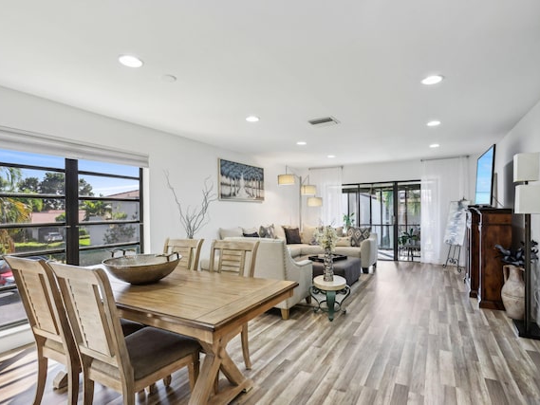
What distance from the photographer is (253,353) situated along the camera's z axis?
274 cm

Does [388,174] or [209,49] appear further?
[388,174]

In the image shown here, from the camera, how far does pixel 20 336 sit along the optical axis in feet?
9.85

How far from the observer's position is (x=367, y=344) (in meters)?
2.85

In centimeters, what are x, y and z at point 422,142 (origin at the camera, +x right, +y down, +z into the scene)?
(267, -105, 517)

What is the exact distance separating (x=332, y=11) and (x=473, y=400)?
2.66 m

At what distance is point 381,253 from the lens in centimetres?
793

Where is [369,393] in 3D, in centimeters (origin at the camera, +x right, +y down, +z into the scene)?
(71, 136, 211)

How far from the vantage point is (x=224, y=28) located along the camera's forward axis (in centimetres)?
190

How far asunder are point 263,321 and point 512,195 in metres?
3.69

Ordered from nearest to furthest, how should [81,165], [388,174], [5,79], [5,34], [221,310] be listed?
[221,310] → [5,34] → [5,79] → [81,165] → [388,174]

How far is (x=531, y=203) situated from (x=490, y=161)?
7.69 feet

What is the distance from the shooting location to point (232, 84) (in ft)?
9.03

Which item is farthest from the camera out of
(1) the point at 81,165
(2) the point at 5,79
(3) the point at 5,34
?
(1) the point at 81,165

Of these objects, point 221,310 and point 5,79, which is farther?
point 5,79

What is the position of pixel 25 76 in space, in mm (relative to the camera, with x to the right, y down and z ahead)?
(-2104, -1086, 2608)

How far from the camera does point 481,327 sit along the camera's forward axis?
319 cm

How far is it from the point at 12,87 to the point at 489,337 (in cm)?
522

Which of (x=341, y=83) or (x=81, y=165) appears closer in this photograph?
(x=341, y=83)

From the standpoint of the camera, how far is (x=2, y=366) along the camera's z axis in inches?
103

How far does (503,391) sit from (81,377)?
3.20m

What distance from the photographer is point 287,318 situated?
3558 millimetres

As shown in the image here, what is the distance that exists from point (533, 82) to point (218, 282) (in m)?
3.34
